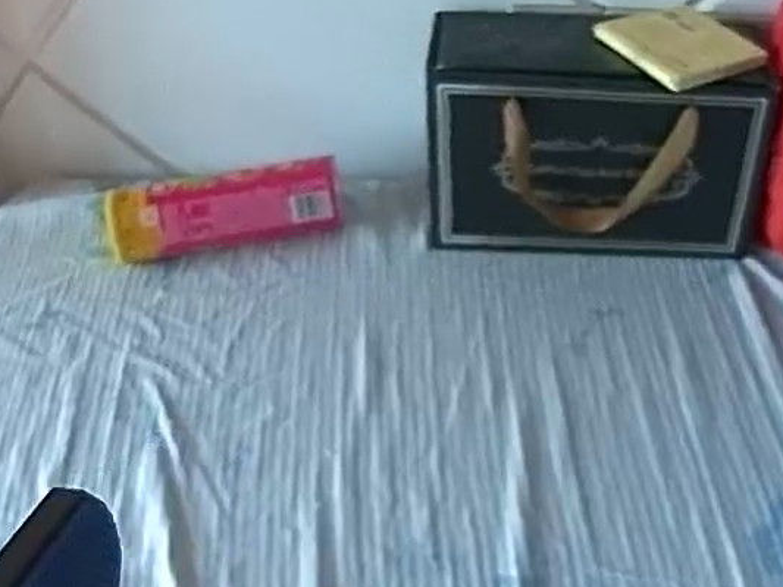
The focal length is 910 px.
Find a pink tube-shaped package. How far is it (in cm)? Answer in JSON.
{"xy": [224, 209], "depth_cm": 77.3}
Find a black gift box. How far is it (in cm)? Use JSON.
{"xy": [600, 163], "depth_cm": 74.2}
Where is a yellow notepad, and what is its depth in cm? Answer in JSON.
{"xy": [682, 46], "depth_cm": 71.3}
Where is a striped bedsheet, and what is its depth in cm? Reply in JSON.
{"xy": [363, 477], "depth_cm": 62.1}
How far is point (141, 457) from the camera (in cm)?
62.4
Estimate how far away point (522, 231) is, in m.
0.794
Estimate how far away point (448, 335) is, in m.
0.731
